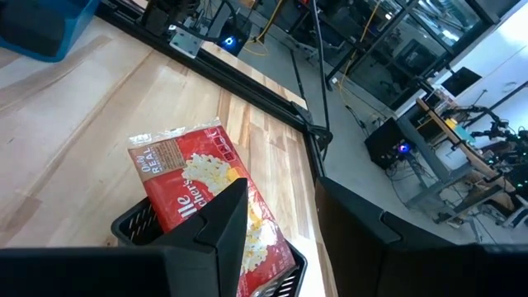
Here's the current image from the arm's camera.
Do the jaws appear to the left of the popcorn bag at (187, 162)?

No.

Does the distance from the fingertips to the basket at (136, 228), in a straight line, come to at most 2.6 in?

No.

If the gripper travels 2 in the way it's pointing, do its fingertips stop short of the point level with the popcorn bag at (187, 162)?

Yes.

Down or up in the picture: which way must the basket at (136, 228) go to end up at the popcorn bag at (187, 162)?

Up.

